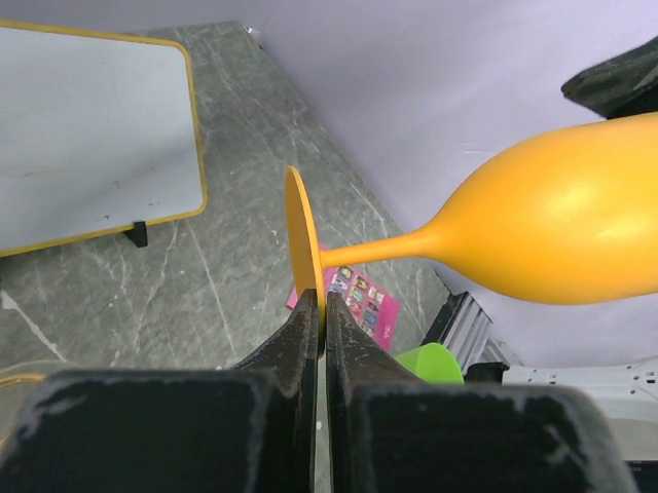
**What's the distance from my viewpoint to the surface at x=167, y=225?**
I'd estimate 528 mm.

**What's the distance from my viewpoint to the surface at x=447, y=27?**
I'd estimate 647 mm.

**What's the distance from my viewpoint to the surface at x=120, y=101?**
I'd estimate 442 mm.

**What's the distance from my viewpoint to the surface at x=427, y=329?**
I'd estimate 755 mm.

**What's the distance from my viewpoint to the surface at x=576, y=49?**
I'd estimate 571 mm.

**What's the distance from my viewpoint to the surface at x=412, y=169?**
I'd estimate 803 mm.

